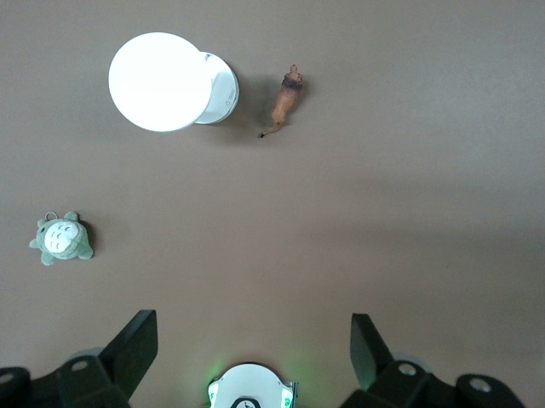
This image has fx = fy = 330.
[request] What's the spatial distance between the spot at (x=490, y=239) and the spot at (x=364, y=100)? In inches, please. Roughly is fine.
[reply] 15 inches
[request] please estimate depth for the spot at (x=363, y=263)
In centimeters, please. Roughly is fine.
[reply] 66 centimeters
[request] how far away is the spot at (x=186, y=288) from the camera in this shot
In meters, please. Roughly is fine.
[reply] 0.69 meters
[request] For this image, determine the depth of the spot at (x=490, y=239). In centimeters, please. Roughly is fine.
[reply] 64 centimeters
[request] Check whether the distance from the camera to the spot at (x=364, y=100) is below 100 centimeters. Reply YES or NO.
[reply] YES
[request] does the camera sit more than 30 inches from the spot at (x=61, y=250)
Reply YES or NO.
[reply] NO
